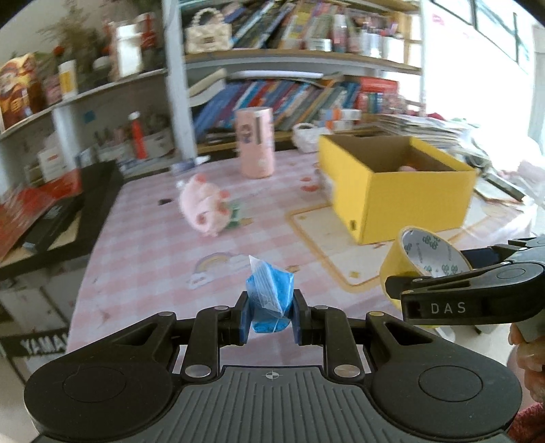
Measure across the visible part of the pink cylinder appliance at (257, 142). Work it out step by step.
True size ≈ 8.7 cm
Edge pixels: (236, 143), (274, 142)
Size in pixels = √((274 - 236)² + (143 - 142)²) = 38 px
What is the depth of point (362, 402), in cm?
4.7
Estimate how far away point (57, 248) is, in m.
0.390
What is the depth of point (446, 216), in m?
0.371
